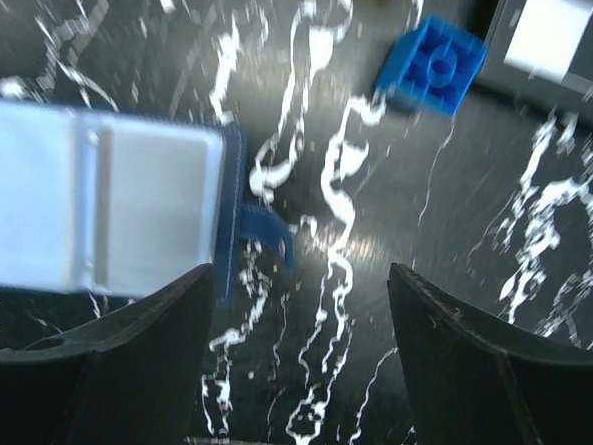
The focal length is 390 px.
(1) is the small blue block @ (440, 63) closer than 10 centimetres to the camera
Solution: no
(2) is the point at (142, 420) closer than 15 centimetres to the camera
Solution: yes
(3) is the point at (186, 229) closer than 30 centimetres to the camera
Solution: yes
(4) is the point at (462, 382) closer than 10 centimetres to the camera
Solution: yes
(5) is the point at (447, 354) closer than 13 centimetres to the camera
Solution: yes
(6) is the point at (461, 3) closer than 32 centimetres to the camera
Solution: yes
